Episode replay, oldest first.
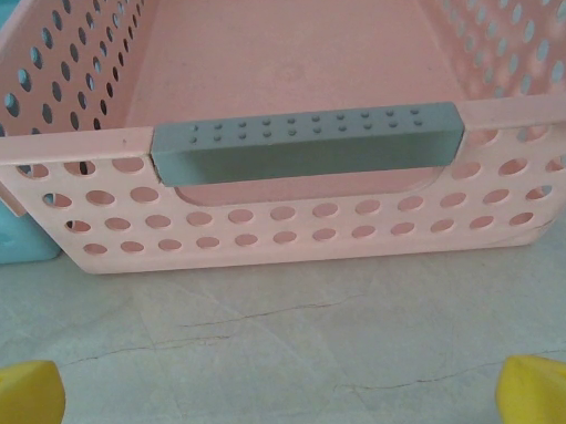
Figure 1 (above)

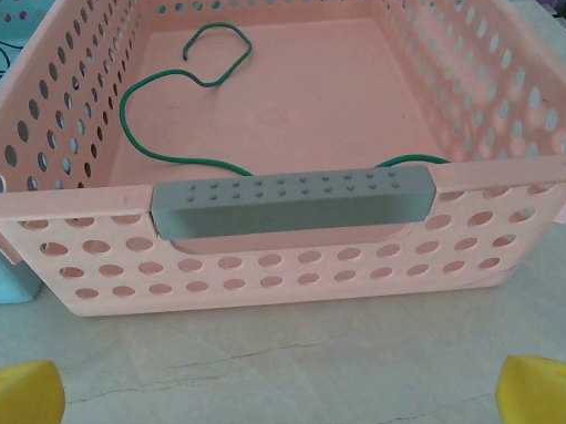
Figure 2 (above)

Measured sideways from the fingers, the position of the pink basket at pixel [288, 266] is 0.004 m right.
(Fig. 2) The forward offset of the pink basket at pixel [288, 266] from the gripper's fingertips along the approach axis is 0.069 m.
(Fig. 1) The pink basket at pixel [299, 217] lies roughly 0.068 m from the fingertips.
